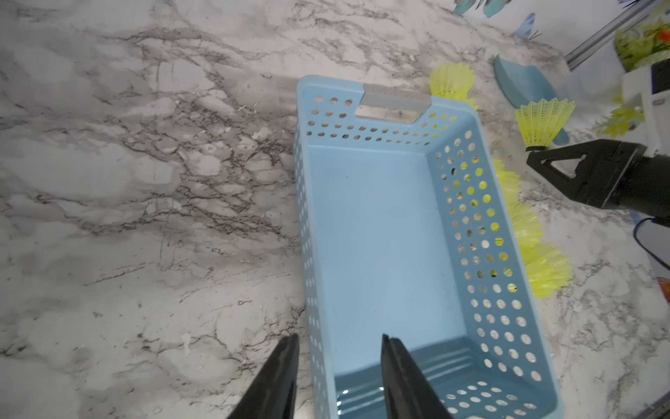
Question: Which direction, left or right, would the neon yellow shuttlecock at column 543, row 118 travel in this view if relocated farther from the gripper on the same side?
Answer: right

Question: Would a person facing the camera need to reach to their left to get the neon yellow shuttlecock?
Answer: yes

